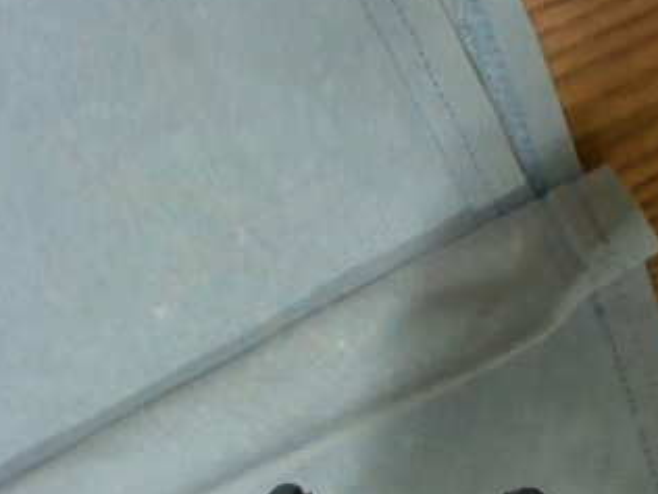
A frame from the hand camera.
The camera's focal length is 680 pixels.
From where the picture was taken, the hem located at (609,234) is about fifteen centimetres away.
A straight line from the spot at (315,165) to the hem located at (609,234) would be seven centimetres long.
The depth of the spot at (650,86) is fifteen centimetres.
Between the spot at (296,457) and the spot at (525,96), the lens is nearest to the spot at (525,96).
The Euclidean distance from the spot at (19,392) to the spot at (525,96) measures sixteen centimetres.
From the lens, the spot at (19,392) is about twenty-one centimetres away.
